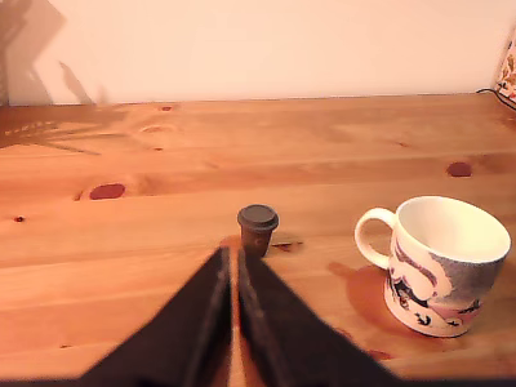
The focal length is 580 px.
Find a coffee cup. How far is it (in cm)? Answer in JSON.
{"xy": [434, 265], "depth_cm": 42.3}
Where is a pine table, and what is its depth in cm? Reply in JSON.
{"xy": [78, 249], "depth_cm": 51.8}
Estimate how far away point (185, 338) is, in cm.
8.7
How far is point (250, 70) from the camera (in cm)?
80.6
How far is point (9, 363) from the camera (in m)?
0.41
